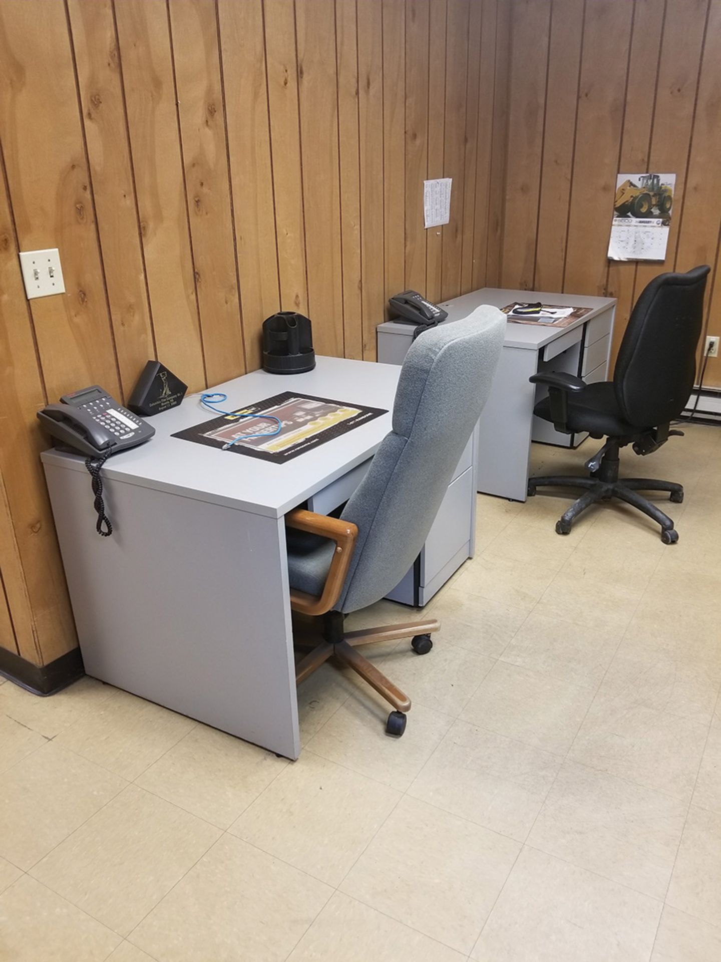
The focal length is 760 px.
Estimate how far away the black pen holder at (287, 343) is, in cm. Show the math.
Edge pixels: (287, 311), (287, 374)
Actual span parallel to the image plane ≈ 20.2 cm
Span in the image = 374 − 311 = 63 px
Distance = focal length × actual span / span in the image = 760 × 20.2 / 63 = 243.7 cm
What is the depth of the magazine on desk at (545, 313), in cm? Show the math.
Edge pixels: (500, 309), (580, 317)
Actual span parallel to the image plane ≈ 34.4 cm
Span in the image = √((580 − 500)² + (317 − 309)²) = 80 px
Distance = focal length × actual span / span in the image = 760 × 34.4 / 80 = 326.8 cm
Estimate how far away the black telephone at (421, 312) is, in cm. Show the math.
Edge pixels: (395, 294), (431, 327)
Actual span parallel to the image plane ≈ 19.5 cm
Span in the image = √((431 − 395)² + (327 − 294)²) = 49 px
Distance = focal length × actual span / span in the image = 760 × 19.5 / 49 = 302.4 cm
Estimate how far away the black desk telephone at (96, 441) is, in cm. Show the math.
Edge pixels: (44, 408), (111, 535)
Actual span parallel to the image plane ≈ 33.4 cm
Span in the image = √((111 − 44)² + (535 − 408)²) = 144 px
Distance = focal length × actual span / span in the image = 760 × 33.4 / 144 = 176.3 cm
